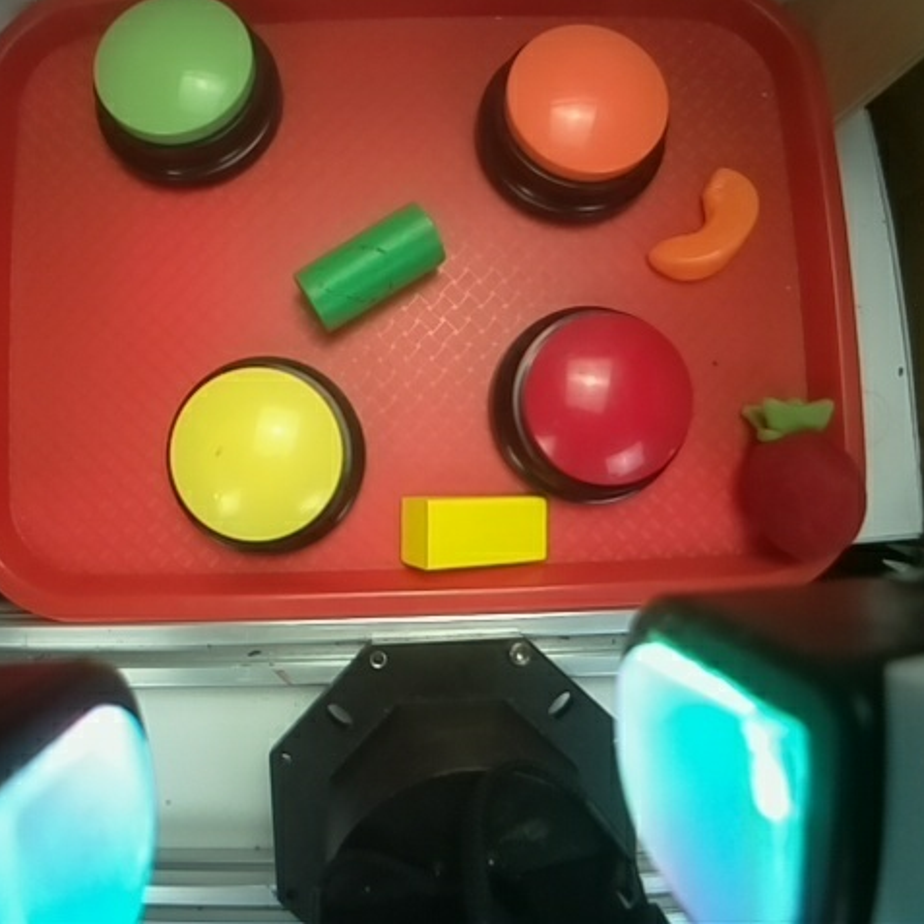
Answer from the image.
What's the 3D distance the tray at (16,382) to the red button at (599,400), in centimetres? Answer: 26.0 cm
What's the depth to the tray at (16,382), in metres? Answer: 0.290 m
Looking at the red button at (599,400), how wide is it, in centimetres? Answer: 7.3 cm
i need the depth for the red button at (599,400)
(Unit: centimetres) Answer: 25.4 cm
